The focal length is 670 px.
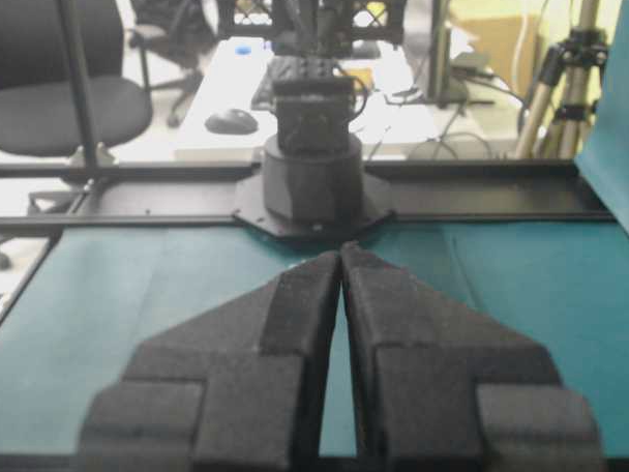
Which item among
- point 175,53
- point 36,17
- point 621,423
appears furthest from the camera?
point 175,53

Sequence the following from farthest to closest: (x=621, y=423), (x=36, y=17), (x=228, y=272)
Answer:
1. (x=36, y=17)
2. (x=228, y=272)
3. (x=621, y=423)

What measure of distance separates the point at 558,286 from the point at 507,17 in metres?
2.32

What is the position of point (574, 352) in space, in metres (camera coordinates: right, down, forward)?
(0.191, 0.085, 0.493)

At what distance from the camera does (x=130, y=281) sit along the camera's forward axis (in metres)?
0.59

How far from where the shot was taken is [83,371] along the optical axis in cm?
48.5

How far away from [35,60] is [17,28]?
0.296 ft

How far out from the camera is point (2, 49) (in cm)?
174.0

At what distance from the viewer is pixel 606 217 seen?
26.79 inches

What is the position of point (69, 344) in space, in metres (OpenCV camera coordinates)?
(-0.186, 0.082, 0.511)

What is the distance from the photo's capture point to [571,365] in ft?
1.57

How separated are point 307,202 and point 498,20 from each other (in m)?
2.30

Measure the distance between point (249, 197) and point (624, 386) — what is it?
386 mm

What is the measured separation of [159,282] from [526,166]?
17.35 inches

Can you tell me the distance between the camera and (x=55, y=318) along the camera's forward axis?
1.774ft

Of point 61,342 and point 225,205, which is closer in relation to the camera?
point 61,342

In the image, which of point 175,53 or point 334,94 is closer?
point 334,94

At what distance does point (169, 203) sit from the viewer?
0.72 meters

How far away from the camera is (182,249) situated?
0.63m

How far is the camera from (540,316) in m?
0.53

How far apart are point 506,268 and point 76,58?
0.49 metres

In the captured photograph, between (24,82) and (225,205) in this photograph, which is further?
(24,82)

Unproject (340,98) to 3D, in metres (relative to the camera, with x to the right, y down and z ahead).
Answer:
(0.022, -0.116, 0.575)
